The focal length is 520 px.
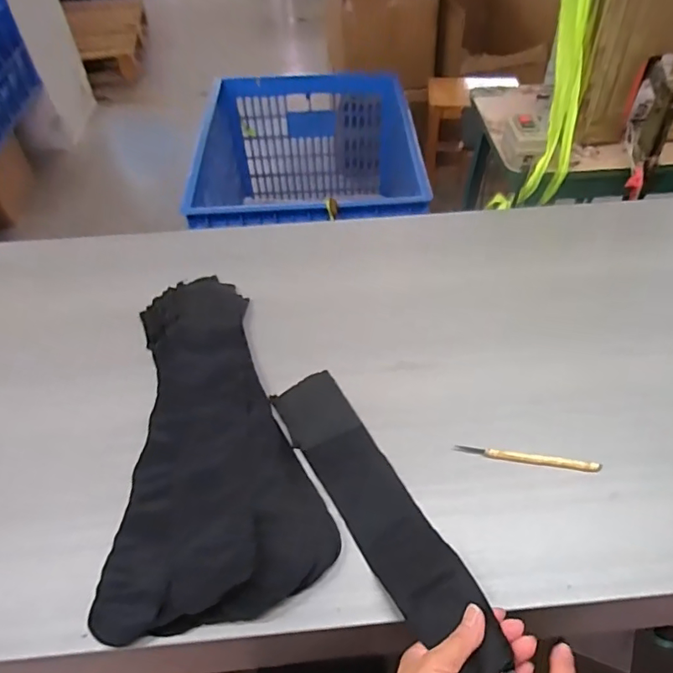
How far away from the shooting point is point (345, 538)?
0.46 metres

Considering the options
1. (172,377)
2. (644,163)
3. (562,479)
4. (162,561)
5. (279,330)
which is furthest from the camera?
(644,163)

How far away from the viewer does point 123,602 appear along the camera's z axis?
1.404 feet

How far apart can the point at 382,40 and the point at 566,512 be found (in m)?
1.82

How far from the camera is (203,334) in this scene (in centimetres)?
63.3

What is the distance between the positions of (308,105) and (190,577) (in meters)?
1.77

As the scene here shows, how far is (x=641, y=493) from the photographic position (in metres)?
0.49

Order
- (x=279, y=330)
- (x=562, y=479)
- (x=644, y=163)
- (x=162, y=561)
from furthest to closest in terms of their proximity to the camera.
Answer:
1. (x=644, y=163)
2. (x=279, y=330)
3. (x=562, y=479)
4. (x=162, y=561)

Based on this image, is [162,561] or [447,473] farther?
[447,473]

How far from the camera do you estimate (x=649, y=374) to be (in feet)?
1.97

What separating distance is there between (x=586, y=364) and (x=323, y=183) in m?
1.65

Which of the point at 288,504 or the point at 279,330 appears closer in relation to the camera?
the point at 288,504

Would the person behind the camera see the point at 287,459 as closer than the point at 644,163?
Yes

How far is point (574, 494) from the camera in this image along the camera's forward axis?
1.594 ft

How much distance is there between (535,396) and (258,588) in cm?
36.6

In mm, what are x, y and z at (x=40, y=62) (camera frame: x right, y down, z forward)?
(-1185, -1074, 2336)

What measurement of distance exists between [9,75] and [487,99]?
6.080 feet

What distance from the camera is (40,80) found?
2323 mm

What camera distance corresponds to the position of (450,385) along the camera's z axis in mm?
600

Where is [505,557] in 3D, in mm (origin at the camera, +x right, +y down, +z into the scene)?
(154, 202, 442)

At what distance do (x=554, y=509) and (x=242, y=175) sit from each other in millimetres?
1781

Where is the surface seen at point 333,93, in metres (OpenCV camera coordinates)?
(-0.003, -0.801, 1.895)

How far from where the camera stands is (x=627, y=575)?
1.408 feet
